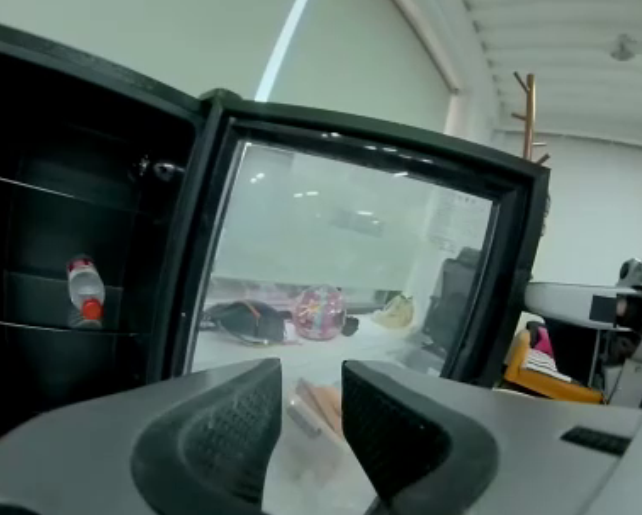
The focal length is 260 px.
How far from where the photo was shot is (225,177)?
10.98 inches

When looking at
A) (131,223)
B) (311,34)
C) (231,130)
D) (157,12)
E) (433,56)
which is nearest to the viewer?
(231,130)

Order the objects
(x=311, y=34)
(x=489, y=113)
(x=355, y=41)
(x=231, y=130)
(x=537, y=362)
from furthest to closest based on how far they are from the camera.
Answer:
(x=489, y=113) > (x=537, y=362) > (x=355, y=41) > (x=311, y=34) > (x=231, y=130)

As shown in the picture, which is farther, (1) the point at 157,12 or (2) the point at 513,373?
(2) the point at 513,373

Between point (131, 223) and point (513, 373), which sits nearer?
point (131, 223)

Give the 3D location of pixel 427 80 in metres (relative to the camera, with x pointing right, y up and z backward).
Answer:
(0.879, 1.417, -1.727)

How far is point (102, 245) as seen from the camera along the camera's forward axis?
1.491 ft

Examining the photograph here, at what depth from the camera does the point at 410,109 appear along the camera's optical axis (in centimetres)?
164.8

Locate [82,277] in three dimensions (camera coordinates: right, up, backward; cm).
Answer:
(-44.2, -4.8, -37.4)

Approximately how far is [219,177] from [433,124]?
2.266 m

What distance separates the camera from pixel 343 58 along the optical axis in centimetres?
112.6

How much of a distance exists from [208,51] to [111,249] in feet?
2.558

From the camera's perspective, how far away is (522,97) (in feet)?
6.980

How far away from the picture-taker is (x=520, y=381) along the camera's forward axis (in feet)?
7.036

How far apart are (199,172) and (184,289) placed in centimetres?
14.7

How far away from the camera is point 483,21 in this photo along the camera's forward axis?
1.422m

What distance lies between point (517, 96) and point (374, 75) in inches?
85.42

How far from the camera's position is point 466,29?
1513 millimetres

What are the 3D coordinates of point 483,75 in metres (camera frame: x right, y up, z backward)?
(1.655, 1.783, -1.970)

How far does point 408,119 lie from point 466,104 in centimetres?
97.3

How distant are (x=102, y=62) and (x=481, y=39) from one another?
2.836m

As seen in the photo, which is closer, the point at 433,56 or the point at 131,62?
the point at 131,62

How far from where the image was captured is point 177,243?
28.0 cm
